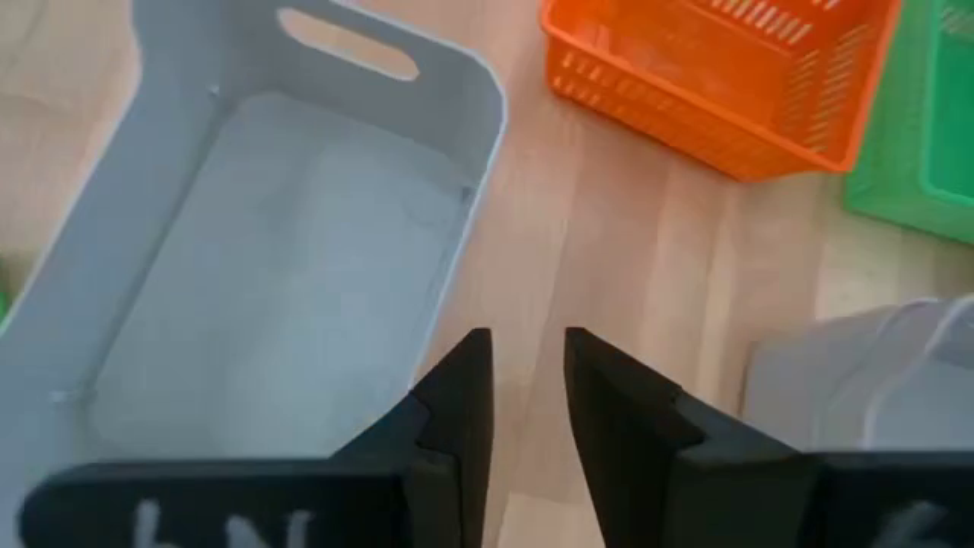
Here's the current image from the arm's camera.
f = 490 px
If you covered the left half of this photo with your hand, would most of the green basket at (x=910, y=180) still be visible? Yes.
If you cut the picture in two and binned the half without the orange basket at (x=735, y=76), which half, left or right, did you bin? Left.
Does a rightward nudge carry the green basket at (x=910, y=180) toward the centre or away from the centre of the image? Away from the centre.
